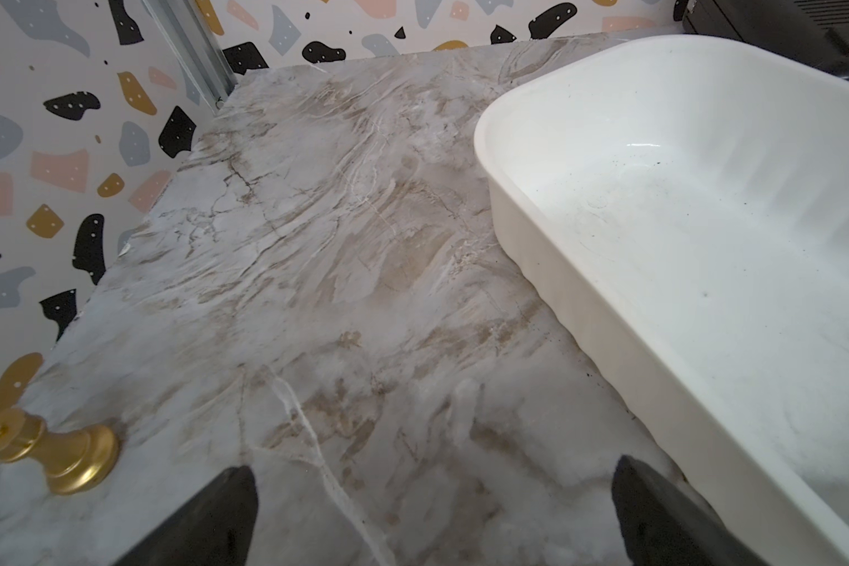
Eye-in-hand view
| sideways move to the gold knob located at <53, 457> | Left by 160 millimetres. |
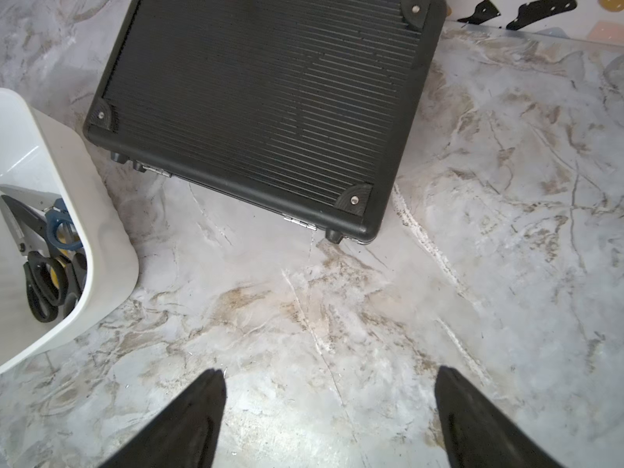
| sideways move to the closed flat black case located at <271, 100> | Left by 55 millimetres. |
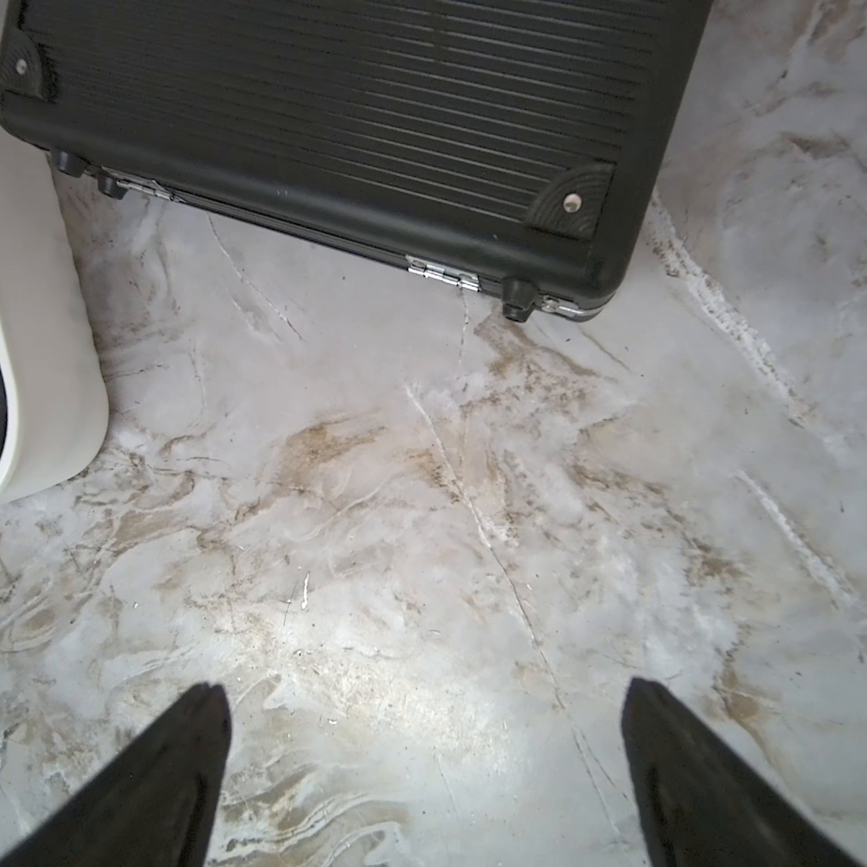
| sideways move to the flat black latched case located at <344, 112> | Left by 34 millimetres. |
